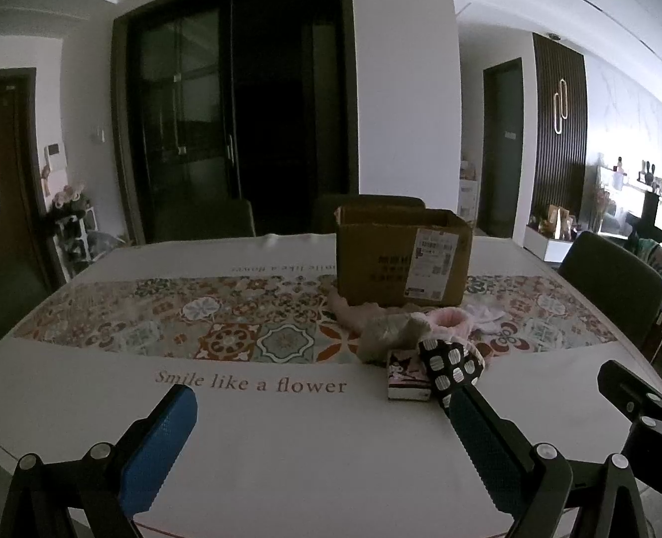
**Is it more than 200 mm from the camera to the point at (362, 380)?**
yes

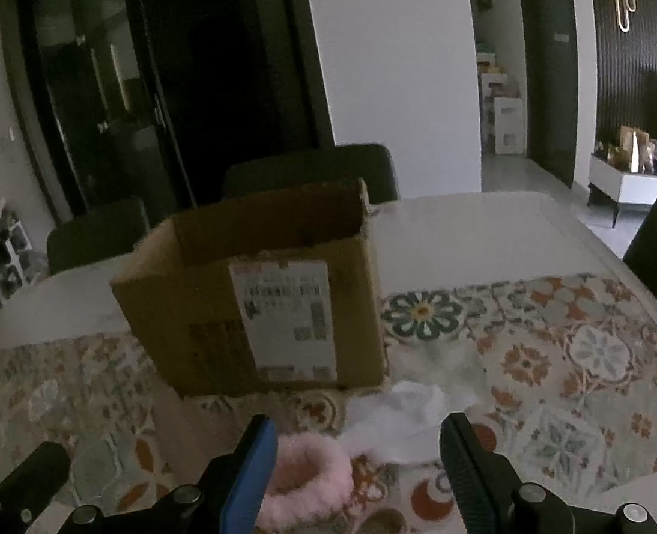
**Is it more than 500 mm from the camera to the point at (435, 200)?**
yes

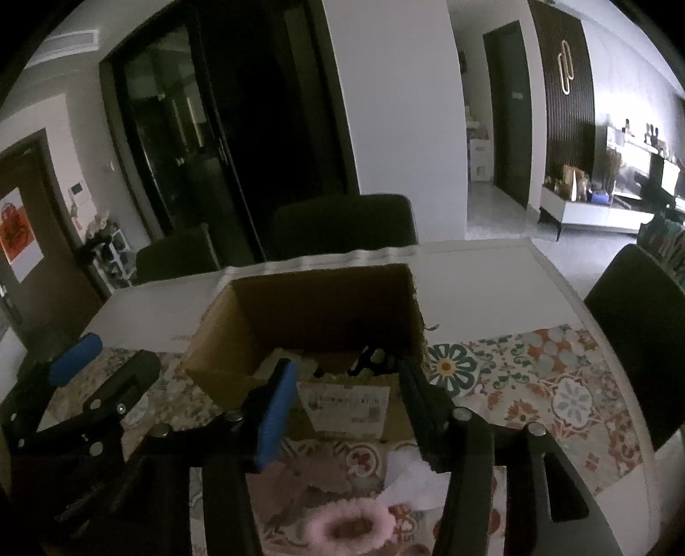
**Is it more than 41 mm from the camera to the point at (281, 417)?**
yes

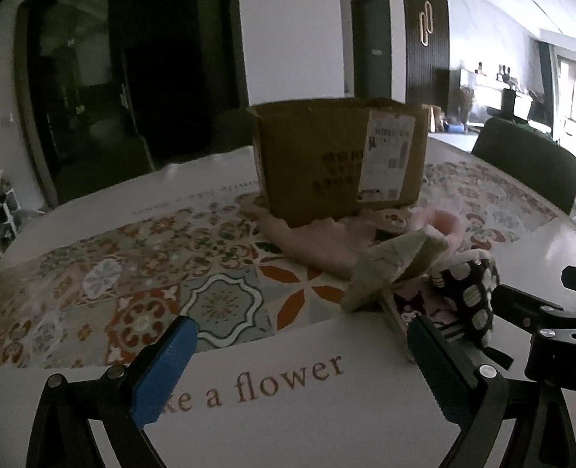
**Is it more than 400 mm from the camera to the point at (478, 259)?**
no

